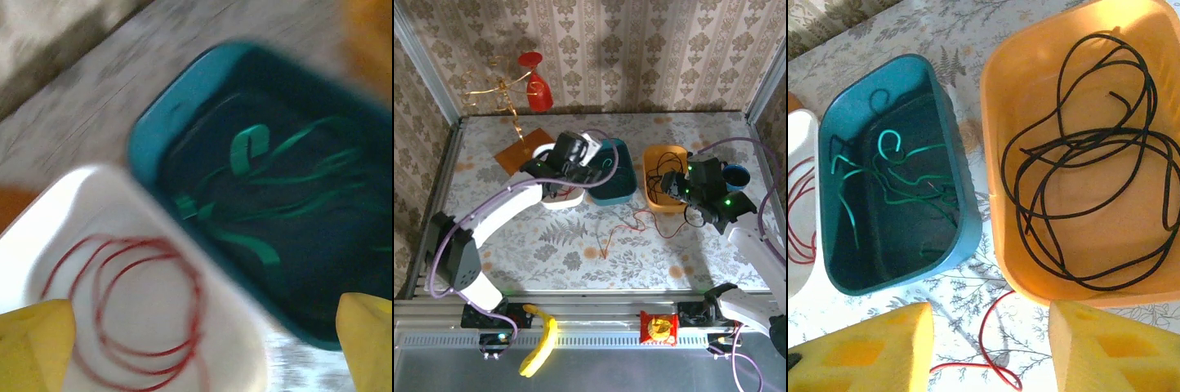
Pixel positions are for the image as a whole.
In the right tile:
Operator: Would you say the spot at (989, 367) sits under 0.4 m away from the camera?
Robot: Yes
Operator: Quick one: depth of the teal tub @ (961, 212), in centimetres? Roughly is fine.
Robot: 26 cm
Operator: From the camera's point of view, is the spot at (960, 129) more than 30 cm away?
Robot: Yes
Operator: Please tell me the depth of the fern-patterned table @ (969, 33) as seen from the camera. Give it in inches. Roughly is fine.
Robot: 16 in
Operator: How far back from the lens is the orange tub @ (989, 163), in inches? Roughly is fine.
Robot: 10 in
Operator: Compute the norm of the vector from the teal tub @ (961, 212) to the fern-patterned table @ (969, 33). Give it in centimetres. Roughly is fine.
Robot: 27 cm
